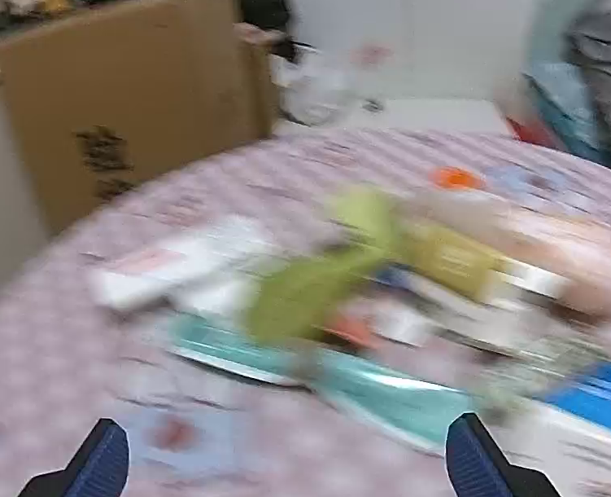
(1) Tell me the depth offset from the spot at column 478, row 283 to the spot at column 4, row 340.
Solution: approx. 1.6 in
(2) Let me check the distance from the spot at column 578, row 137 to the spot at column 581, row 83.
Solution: approx. 7.4 in
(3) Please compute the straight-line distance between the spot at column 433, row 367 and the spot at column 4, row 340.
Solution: approx. 10.0 in
